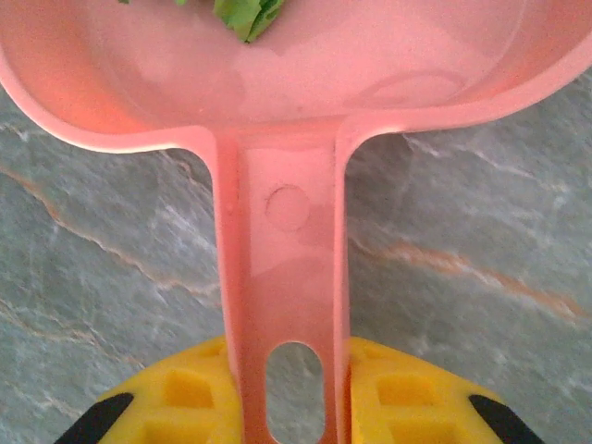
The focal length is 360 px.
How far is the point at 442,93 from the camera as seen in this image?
0.321 ft

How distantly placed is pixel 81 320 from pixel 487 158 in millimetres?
136

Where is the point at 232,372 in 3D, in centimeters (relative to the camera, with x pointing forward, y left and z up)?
(7.1, 1.3, -3.0)

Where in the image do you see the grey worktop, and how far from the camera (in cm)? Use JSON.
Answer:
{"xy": [462, 231], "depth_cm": 9.8}

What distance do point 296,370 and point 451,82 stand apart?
0.310 feet

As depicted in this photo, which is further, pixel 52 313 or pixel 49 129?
pixel 52 313

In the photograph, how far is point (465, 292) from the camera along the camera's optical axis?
0.100 meters

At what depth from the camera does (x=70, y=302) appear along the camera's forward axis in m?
0.122

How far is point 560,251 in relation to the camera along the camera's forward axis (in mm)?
95

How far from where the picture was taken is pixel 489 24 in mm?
94

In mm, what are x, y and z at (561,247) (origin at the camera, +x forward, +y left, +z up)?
(95, -69, -8)

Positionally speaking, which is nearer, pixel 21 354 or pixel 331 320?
pixel 331 320

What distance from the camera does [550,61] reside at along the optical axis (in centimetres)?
6.8

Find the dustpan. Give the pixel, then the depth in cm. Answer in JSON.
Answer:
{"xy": [287, 231], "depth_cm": 7.9}

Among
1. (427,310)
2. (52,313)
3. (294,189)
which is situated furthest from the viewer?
(52,313)

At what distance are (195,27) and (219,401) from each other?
0.100m

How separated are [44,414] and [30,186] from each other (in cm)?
8.2

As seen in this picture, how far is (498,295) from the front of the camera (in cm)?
9.8

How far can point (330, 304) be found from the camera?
3.09 inches
